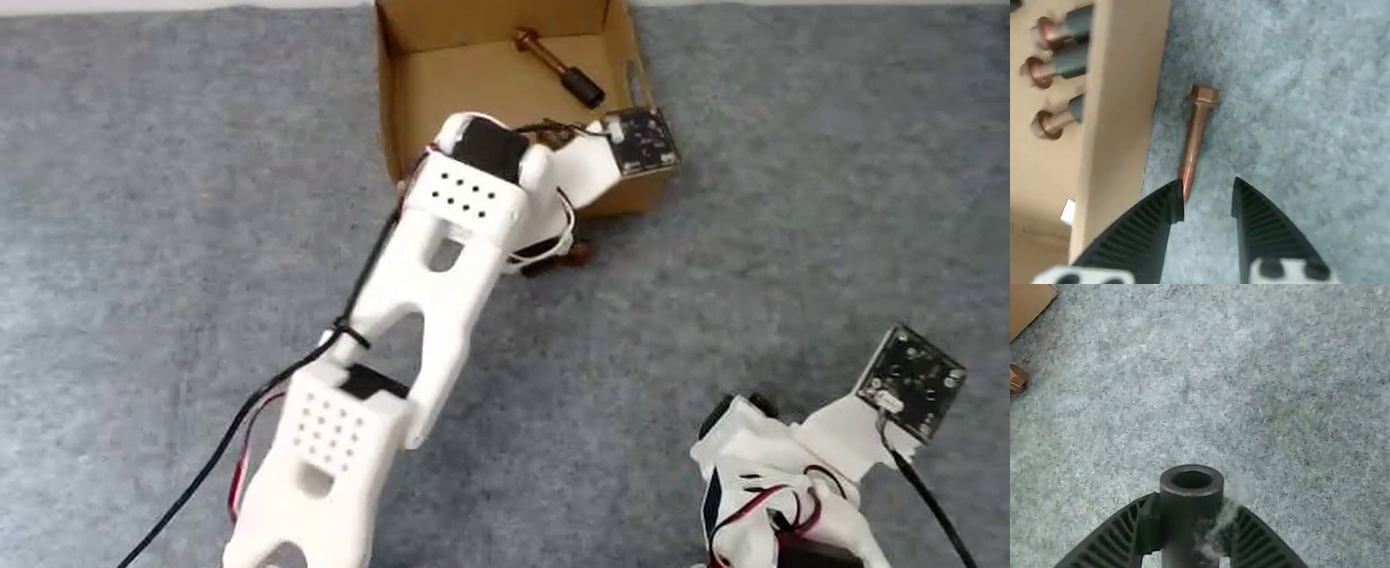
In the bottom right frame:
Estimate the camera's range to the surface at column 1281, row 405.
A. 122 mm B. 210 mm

B

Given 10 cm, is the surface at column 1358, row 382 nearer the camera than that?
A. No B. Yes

A

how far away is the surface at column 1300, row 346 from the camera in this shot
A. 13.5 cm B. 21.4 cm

B

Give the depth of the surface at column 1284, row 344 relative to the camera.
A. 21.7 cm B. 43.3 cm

A

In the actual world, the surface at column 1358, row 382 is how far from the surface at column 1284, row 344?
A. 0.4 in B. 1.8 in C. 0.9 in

B

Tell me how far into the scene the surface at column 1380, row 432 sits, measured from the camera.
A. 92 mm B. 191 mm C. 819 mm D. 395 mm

B

